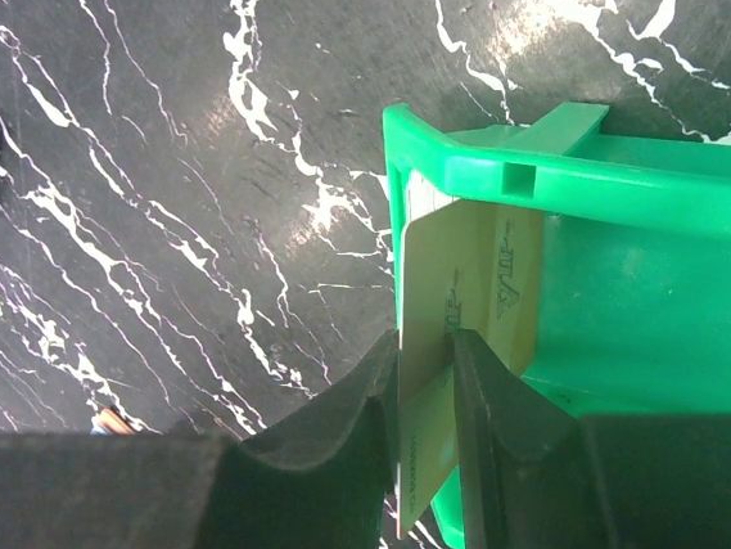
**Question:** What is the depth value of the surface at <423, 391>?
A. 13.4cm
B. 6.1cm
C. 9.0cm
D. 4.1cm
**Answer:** A

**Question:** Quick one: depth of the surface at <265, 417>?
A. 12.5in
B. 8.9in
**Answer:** A

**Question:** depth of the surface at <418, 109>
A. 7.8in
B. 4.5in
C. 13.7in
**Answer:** A

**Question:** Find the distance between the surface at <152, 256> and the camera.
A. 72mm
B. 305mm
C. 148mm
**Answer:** B

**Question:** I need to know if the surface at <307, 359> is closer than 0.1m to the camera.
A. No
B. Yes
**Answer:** A

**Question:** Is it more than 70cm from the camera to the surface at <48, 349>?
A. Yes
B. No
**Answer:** B

